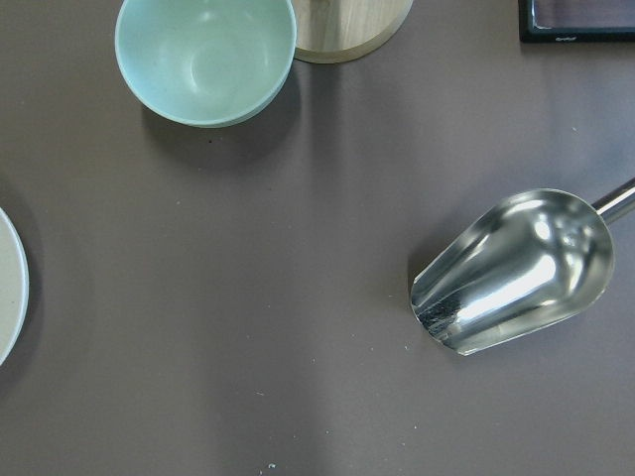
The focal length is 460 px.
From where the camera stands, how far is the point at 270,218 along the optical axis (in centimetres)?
38.3

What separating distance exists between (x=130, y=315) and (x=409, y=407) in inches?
9.49

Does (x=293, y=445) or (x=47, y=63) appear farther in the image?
(x=47, y=63)

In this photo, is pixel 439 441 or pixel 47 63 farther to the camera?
pixel 47 63

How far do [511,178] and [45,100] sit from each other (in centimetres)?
40.3

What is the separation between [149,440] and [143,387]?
44 millimetres

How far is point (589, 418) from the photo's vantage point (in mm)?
360

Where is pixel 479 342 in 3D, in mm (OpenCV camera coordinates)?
(124, 82, 354)

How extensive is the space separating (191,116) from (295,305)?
6.80 inches

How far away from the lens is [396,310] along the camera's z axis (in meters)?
0.373

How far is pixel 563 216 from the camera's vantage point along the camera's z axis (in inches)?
13.24

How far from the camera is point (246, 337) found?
0.378 metres

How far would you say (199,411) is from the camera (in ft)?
1.232

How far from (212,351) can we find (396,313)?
154 millimetres

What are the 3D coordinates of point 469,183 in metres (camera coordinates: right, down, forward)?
(0.124, -0.043, 0.377)

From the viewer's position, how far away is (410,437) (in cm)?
36.6

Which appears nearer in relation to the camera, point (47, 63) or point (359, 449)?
point (359, 449)

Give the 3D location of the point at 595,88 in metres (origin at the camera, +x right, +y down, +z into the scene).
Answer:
(0.228, -0.122, 0.377)

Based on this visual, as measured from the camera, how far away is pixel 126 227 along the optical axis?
0.388 m

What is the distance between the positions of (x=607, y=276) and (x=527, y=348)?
8.3 cm

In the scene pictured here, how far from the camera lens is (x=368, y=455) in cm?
36.7
